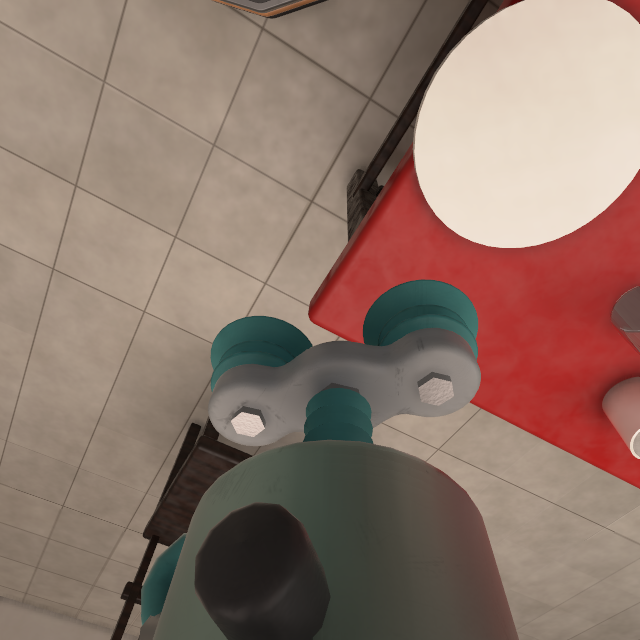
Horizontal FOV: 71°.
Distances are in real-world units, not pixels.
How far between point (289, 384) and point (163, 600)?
50 millimetres

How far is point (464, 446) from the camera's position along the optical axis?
1.841 meters

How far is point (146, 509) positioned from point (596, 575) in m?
2.284

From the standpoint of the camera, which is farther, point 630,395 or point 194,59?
point 194,59

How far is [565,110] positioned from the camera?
1.614 feet

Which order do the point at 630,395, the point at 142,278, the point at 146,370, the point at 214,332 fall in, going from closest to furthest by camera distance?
the point at 630,395
the point at 142,278
the point at 214,332
the point at 146,370

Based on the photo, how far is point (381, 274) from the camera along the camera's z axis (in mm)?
624

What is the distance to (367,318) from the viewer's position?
0.127 m

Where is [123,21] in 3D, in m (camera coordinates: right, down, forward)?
(-0.497, -0.755, 1.126)

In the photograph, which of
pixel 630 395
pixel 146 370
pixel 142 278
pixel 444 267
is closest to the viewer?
pixel 444 267

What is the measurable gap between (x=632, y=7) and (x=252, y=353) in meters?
0.580

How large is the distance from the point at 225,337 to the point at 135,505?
236.0 cm

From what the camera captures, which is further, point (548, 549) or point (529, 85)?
point (548, 549)

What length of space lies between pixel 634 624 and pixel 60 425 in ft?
10.445

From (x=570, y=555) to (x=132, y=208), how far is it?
8.178 ft

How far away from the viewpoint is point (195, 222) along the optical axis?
4.567 ft

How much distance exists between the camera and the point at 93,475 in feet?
6.697

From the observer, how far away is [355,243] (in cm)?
61.1

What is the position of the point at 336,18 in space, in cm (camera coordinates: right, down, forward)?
(4.1, -74.6, 110.3)

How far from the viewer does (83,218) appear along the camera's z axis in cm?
140.2

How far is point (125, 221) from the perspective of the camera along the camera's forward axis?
4.596ft

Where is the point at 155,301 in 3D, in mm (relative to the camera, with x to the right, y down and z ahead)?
(-571, -64, 1547)
